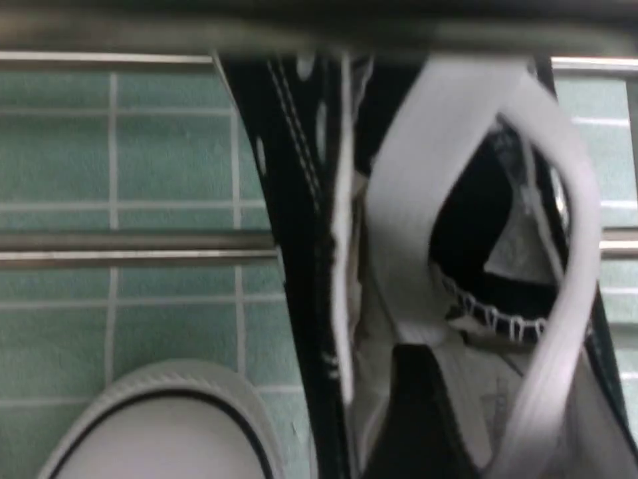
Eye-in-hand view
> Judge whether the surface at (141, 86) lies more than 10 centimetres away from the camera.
Yes
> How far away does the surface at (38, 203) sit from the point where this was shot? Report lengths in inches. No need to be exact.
The depth is 9 inches.
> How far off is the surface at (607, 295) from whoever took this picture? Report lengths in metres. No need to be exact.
0.26 metres, roughly.
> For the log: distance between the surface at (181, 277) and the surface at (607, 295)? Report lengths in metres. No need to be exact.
My estimate is 0.18 metres.
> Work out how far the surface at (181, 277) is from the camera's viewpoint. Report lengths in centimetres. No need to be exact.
I'd say 23 centimetres.
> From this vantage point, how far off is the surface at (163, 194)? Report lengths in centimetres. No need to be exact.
Maybe 24 centimetres.
